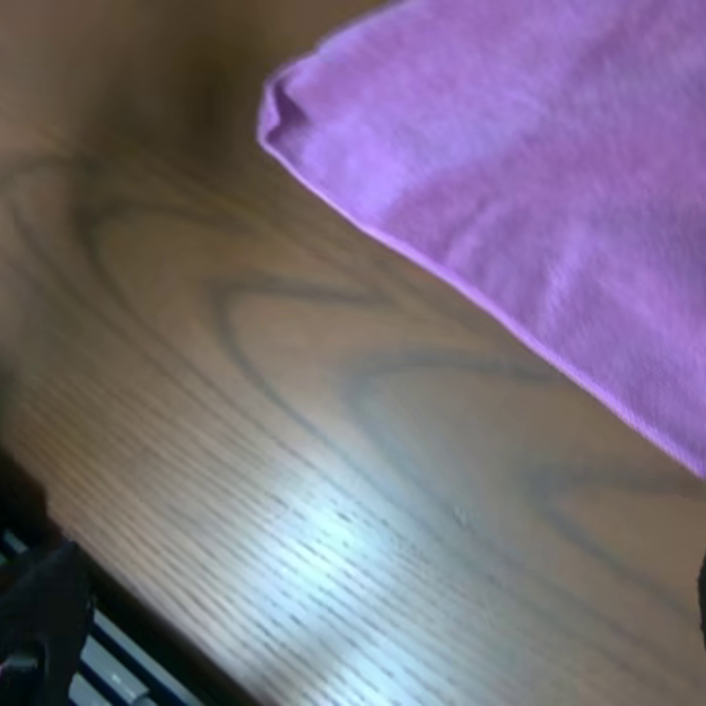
Q: Along the approach axis only, how far from the fingertips to the purple cloth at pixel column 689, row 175? Report lengths in cm.
A: 20.3 centimeters
Q: Relative to the gripper's current aim, how far over and up or down is the purple cloth? Report lengths in cm.
A: right 12.7 centimeters, up 2.7 centimeters
